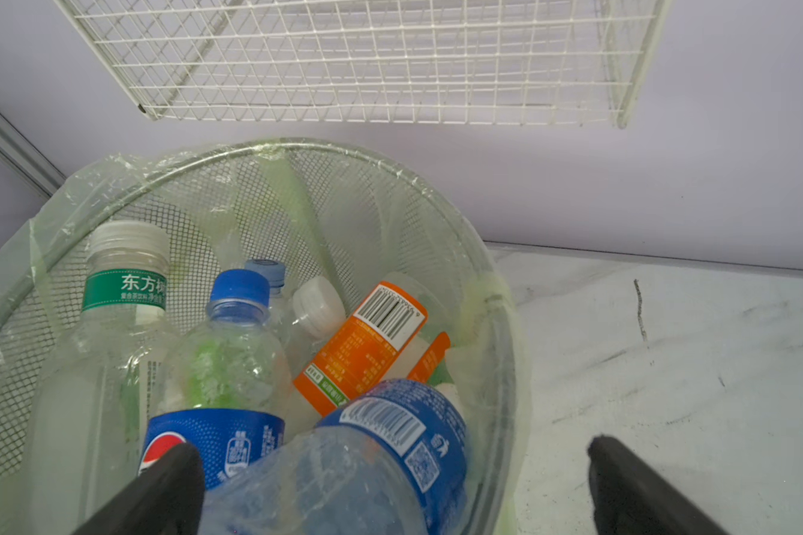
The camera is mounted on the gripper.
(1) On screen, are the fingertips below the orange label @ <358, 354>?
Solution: yes
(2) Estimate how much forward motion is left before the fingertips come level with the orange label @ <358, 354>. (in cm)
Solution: 9.3
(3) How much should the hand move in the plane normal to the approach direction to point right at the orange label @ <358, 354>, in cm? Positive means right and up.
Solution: (-1.7, -5.4)
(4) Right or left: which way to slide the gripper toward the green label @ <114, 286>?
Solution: left
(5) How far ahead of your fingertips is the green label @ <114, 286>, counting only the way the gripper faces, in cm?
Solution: 11.6
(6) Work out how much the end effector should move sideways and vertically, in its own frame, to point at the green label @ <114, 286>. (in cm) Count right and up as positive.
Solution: (-14.8, -3.3)
